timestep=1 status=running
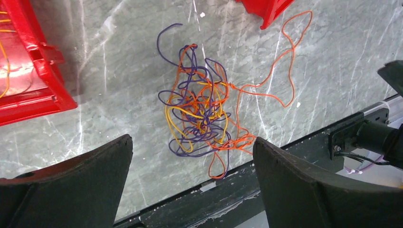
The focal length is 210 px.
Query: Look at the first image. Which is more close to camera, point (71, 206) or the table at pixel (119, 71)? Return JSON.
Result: {"value": "point (71, 206)"}
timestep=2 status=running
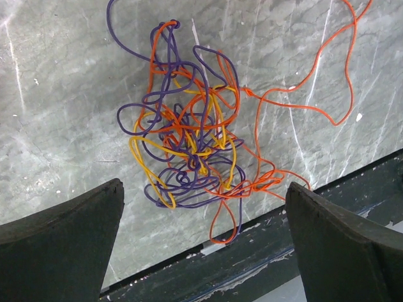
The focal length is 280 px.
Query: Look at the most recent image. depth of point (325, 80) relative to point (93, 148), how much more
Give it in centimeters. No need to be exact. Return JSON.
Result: {"value_cm": 5}
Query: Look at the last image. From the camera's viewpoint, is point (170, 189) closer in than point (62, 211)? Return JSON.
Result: {"value": false}
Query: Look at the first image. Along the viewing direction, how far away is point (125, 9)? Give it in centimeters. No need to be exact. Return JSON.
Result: {"value_cm": 24}
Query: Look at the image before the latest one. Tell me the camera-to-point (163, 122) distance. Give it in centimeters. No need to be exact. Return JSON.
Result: {"value_cm": 29}
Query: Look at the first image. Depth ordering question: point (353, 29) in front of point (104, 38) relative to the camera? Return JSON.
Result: {"value": false}
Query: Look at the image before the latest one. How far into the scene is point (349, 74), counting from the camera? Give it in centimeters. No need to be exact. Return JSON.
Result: {"value_cm": 43}
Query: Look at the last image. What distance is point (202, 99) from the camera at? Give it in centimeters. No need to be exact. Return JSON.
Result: {"value_cm": 25}
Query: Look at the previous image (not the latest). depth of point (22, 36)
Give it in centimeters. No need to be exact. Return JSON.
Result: {"value_cm": 15}
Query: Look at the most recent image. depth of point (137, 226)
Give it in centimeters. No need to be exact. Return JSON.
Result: {"value_cm": 27}
